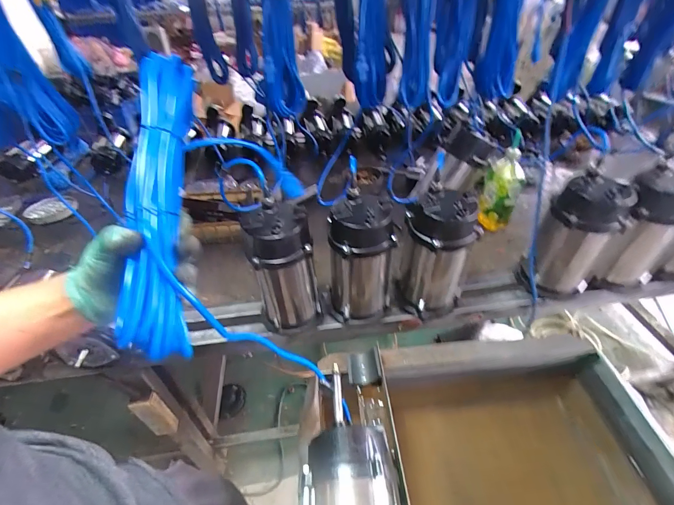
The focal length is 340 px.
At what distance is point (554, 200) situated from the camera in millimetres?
691

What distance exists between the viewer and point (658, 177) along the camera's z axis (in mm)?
622

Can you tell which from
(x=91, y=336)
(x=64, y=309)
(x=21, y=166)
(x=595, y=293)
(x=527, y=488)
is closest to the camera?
(x=64, y=309)

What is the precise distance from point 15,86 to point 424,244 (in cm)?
84.0

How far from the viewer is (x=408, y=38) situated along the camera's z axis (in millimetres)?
716

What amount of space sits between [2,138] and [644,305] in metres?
2.13

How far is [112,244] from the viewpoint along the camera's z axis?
1.060 feet

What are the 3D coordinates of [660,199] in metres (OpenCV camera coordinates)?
(0.590, -0.097, 0.611)

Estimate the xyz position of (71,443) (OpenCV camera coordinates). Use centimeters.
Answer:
(-27.4, 19.7, 34.6)

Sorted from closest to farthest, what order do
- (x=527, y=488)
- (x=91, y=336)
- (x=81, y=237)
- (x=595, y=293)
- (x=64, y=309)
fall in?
(x=64, y=309) < (x=91, y=336) < (x=527, y=488) < (x=595, y=293) < (x=81, y=237)

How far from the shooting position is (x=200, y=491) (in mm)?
509

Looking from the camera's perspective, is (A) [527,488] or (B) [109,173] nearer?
(A) [527,488]

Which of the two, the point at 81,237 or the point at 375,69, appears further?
the point at 81,237

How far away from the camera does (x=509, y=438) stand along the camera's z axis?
690 mm

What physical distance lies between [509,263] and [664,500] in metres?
0.50

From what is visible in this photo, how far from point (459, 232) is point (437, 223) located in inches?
1.75

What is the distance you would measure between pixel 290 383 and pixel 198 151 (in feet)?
3.28

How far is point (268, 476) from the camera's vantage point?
3.935ft

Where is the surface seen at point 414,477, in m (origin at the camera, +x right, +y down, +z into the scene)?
(0.158, 0.463, 0.689)

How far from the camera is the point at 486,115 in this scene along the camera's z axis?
1.25 m

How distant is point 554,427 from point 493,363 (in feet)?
0.61

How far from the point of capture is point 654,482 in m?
0.57
